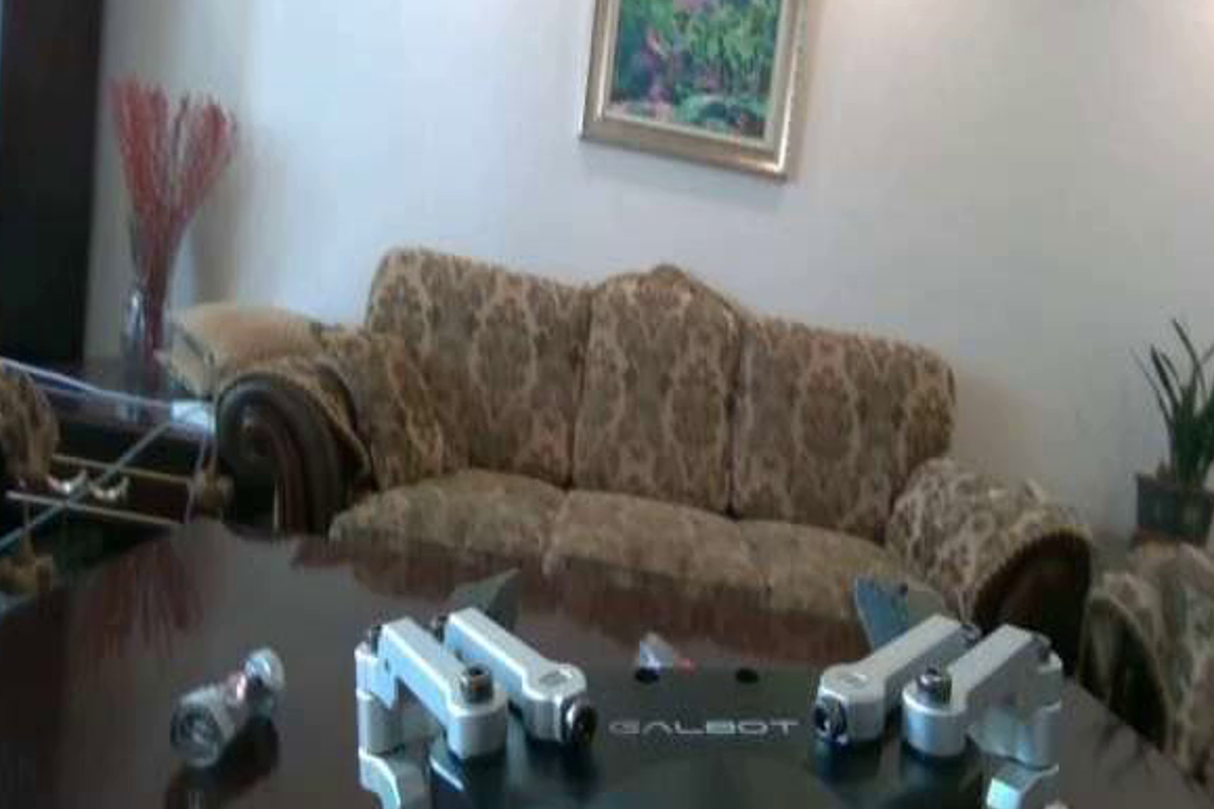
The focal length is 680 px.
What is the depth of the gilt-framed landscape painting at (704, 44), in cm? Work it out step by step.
True size ≈ 82.6 cm
Opposite edges: (593, 21), (804, 66)
Size in pixels = √((804 - 593)² + (66 - 21)²) = 216 px
Distance = focal length × true size / size in pixels = 680 × 82.6 / 216 = 260.0 cm
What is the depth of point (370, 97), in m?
2.612
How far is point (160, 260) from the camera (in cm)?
243.0
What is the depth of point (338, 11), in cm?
259.6
